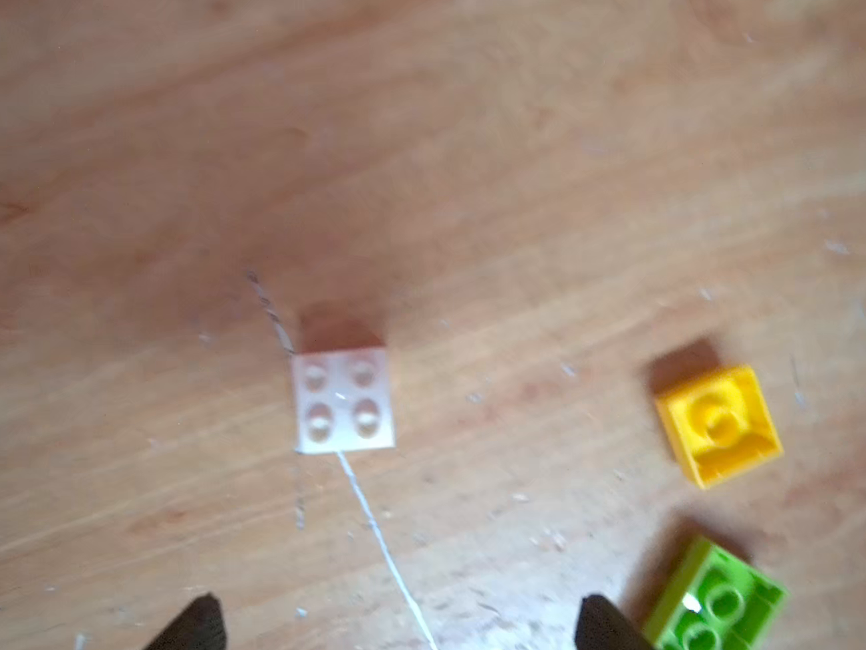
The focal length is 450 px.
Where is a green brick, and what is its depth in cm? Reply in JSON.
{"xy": [720, 603], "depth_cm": 16.8}
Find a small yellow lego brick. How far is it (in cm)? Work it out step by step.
Location: (716, 417)
Edges: (671, 445), (766, 407)
Size in the image = sqrt((766 - 671)^2 + (445 - 407)^2) = 102 px
Actual size: about 3.5 cm
Distance = focal length * actual size / size in the image = 450 * 3.5 / 102 = 15.4 cm
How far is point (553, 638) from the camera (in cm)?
17.7
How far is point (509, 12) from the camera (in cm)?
16.3
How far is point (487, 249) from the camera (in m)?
0.168
